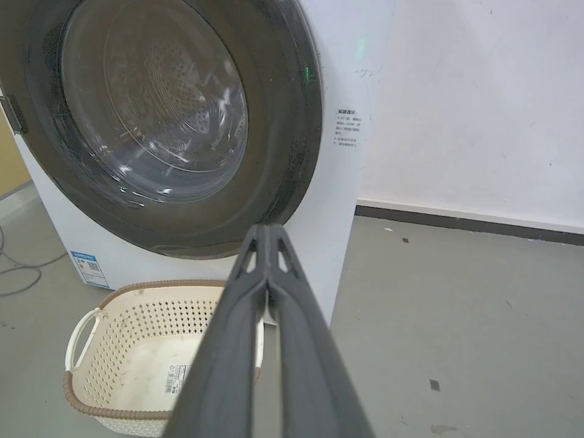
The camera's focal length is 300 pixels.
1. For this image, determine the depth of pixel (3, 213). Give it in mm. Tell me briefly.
Looking through the camera, pixel (3, 213) is about 958 millimeters away.
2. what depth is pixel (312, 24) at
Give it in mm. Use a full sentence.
The estimated depth of pixel (312, 24) from the camera is 324 millimeters.
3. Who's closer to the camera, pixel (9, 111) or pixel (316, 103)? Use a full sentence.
Between pixel (9, 111) and pixel (316, 103), the lens is nearest to pixel (316, 103).
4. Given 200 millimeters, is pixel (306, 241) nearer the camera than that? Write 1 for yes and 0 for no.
0
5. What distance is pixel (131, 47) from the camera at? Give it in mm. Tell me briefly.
The scene depth at pixel (131, 47) is 397 millimeters.
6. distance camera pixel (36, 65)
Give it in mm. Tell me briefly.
The camera sees pixel (36, 65) at a depth of 384 millimeters.
